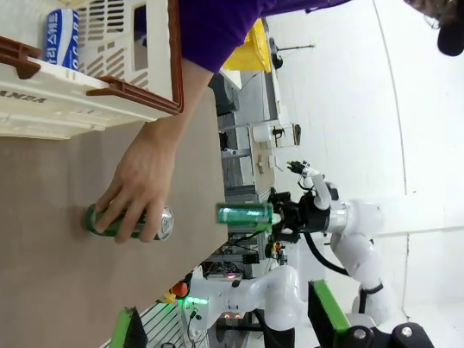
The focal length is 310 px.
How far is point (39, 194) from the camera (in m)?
0.382
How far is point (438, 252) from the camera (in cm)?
406.4
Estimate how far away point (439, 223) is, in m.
4.025
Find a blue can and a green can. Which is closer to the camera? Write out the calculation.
Blue can: at (61, 28), depth ≈ 35.9 cm
Green can: at (257, 215), depth ≈ 71.1 cm
Compare the depths: 35.9 < 71.1
Closer: blue can
